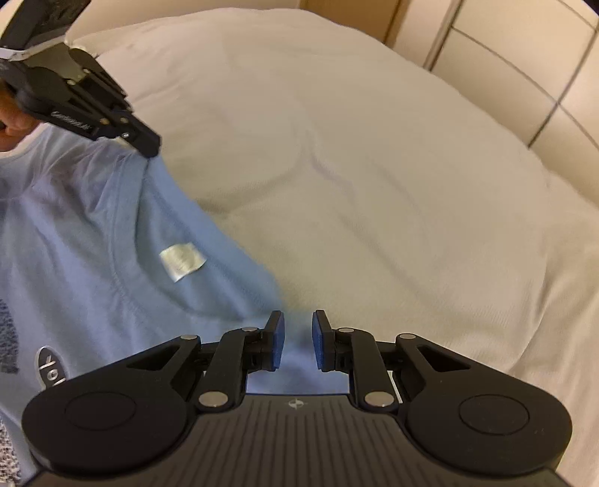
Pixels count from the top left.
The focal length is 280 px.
Seen from the camera, the T-shirt near (93, 232) lies at a depth of 17cm.
The distance from the camera to the spot at pixel (172, 256) is 16cm.
From the lens, the spot at pixel (390, 348) is about 9cm away.
In this image, the depth of the spot at pixel (295, 345) is roughly 14cm.
The segment joining the T-shirt near (93, 232) and the spot at pixel (103, 349) has a length of 9cm.
The vector from the spot at pixel (390, 348) to the spot at pixel (172, 256) has a length of 14cm.
Measured in 3D, the distance from the spot at pixel (317, 115) to the spot at pixel (295, 345) is 26cm.
